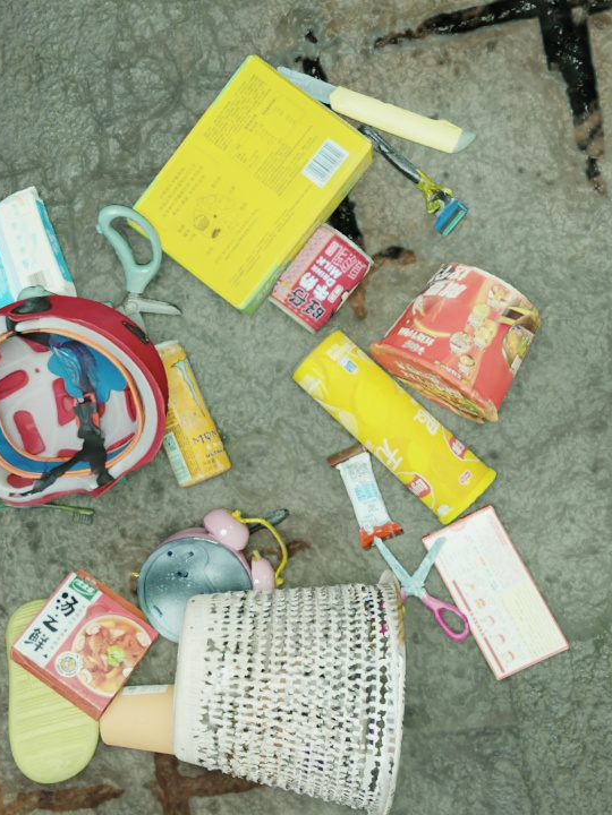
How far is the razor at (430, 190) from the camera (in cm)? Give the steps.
Edges: (358, 128), (459, 221)
Real span parallel to the image plane: about 13.9 cm
Span in pixels = sqrt((459 - 358)^2 + (221 - 128)^2) = 137 px
Focal length: about 1040 px
Depth = focal length * real span / span in pixels = 1040 * 13.9 / 137 = 105.5 cm
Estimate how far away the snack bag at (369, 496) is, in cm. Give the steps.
Edges: (343, 450), (382, 539)
Real span parallel to the image plane: about 9.9 cm
Span in pixels = sqrt((382 - 343)^2 + (539 - 450)^2) = 97 px
Depth = focal length * real span / span in pixels = 1040 * 9.9 / 97 = 106.1 cm
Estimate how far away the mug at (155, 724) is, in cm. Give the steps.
Edges: (101, 740), (196, 740)
Real span parallel to the image plane: about 9.8 cm
Span in pixels = 196 - 101 = 95 px
Depth = focal length * real span / span in pixels = 1040 * 9.8 / 95 = 107.3 cm
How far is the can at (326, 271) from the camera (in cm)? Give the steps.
Edges: (350, 240), (290, 317)
Real span parallel to the image plane: about 9.8 cm
Span in pixels = sqrt((350 - 290)^2 + (317 - 240)^2) = 98 px
Depth = focal length * real span / span in pixels = 1040 * 9.8 / 98 = 104.0 cm
